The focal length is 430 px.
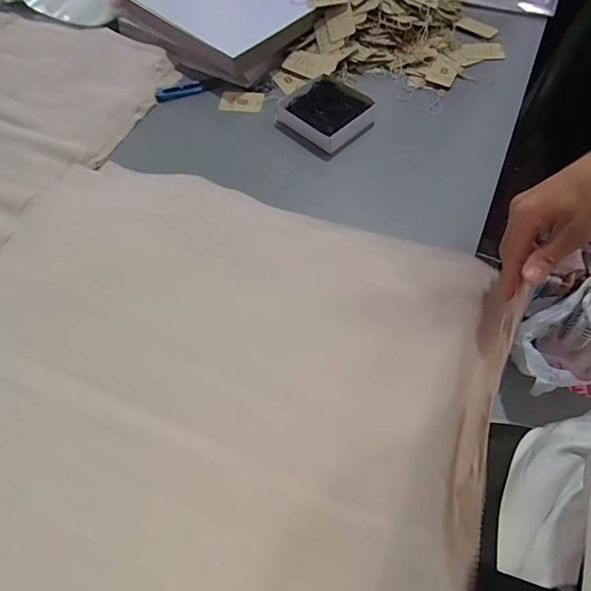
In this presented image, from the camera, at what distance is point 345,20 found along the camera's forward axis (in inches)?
25.88

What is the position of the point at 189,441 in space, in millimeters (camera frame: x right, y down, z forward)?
(-93, 128, 377)

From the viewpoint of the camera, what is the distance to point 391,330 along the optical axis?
0.447 m

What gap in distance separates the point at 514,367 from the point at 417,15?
83.0 cm

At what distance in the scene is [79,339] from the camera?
0.403 meters

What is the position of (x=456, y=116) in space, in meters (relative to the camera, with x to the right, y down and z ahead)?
(0.236, -0.263, 0.628)

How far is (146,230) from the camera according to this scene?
1.504 ft

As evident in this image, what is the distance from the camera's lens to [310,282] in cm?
45.5

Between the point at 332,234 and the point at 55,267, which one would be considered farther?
the point at 332,234

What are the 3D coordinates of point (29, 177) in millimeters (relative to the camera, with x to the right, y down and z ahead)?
(-347, -154, 558)

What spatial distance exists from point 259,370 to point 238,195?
224 mm

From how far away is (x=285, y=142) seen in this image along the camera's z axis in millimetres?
592

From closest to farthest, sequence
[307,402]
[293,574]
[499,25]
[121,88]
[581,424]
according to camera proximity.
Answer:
[293,574] < [307,402] < [581,424] < [121,88] < [499,25]

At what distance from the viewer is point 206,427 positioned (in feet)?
1.259

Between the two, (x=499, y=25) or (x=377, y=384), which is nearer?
(x=377, y=384)

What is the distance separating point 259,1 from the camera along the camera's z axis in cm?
72.1

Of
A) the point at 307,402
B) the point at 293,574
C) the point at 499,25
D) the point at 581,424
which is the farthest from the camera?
the point at 499,25

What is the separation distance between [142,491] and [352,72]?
2.072 feet

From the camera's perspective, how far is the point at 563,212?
379mm

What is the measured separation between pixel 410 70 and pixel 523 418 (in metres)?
0.844

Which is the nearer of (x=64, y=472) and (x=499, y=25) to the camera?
(x=64, y=472)

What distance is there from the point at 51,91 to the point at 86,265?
0.372 m

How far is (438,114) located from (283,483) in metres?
0.540
